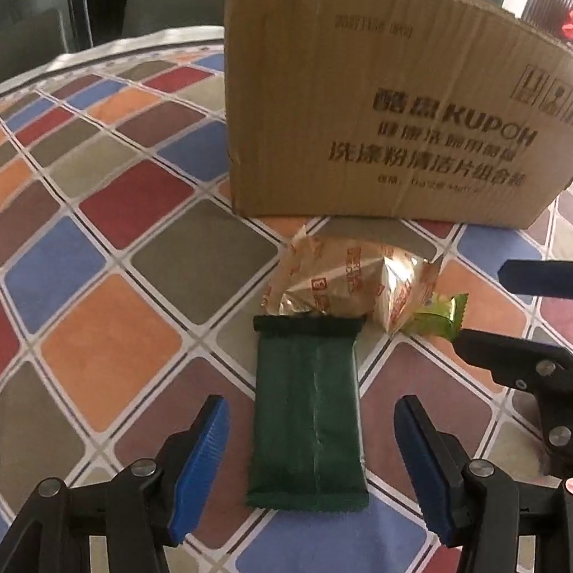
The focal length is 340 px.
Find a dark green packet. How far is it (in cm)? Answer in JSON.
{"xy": [308, 462], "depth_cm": 13.8}
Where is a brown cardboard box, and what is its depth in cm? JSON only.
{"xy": [379, 94], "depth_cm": 13.3}
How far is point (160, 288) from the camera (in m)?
0.177
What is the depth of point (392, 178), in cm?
18.4
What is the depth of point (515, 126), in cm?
14.5
